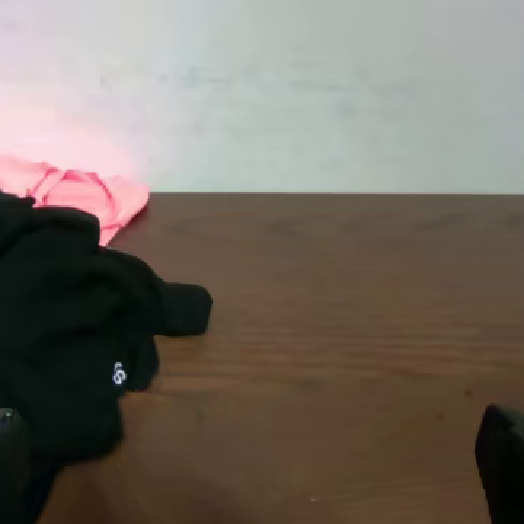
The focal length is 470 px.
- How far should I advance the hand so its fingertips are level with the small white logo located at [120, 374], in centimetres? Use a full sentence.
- The remaining forward travel before the fingers are even with the small white logo located at [120, 374] is 16.9 centimetres.
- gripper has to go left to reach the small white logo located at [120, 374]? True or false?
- True.
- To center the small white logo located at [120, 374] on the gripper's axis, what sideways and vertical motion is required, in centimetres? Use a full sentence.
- The in-plane displacement from the gripper axis to the small white logo located at [120, 374] amounts to 7.9 centimetres to the left and 12.5 centimetres down.
